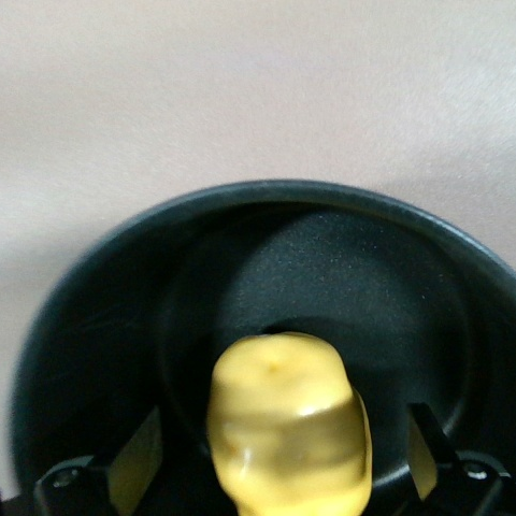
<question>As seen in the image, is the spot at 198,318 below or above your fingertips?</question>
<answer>Above</answer>
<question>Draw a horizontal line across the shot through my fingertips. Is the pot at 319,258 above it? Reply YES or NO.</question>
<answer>YES</answer>
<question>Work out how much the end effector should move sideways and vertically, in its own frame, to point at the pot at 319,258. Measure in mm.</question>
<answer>Right: 15 mm; up: 57 mm</answer>
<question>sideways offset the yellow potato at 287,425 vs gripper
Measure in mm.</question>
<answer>Right: 2 mm</answer>
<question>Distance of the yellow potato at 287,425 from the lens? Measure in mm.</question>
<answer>147 mm</answer>
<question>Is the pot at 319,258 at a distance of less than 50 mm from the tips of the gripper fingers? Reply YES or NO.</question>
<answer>NO</answer>
